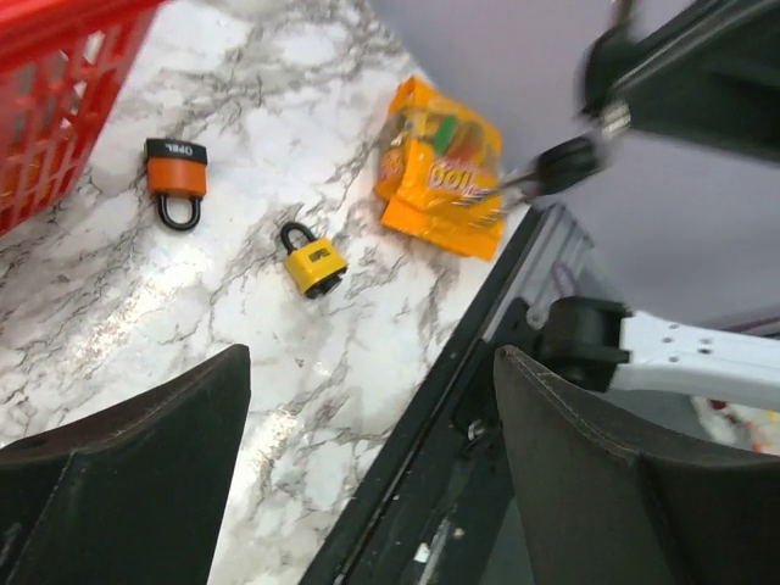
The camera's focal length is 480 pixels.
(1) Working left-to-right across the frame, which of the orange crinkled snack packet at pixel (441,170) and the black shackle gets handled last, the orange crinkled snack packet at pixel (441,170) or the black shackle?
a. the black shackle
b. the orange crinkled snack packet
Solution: b. the orange crinkled snack packet
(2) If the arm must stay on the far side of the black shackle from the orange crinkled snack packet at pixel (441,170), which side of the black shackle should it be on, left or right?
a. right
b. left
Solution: b. left
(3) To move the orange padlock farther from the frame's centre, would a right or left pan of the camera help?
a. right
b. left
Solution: a. right
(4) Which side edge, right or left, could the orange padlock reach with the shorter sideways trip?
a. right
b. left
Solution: b. left
